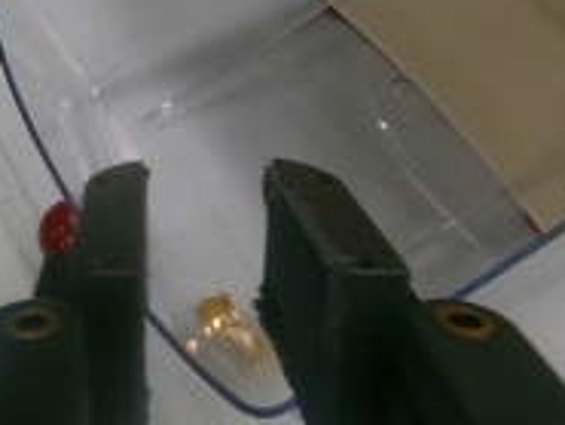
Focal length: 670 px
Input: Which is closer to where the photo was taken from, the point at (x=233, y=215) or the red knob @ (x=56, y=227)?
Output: The red knob @ (x=56, y=227)
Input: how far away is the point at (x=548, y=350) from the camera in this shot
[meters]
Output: 0.177 m
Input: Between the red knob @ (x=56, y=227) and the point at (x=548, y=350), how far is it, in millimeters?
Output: 121 mm
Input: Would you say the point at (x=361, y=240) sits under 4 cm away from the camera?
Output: No
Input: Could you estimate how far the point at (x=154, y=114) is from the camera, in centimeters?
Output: 19.8 cm
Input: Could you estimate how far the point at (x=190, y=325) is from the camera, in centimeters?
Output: 16.9 cm
